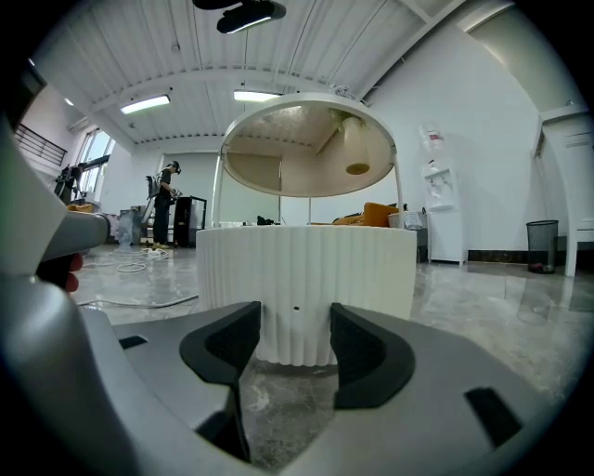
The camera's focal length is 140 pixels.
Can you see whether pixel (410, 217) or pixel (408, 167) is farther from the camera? pixel (408, 167)
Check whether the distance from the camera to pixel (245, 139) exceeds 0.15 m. yes
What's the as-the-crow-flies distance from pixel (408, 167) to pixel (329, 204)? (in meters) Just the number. 2.0
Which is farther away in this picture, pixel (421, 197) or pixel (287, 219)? pixel (287, 219)
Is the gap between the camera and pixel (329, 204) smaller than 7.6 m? yes
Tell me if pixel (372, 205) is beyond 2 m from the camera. no
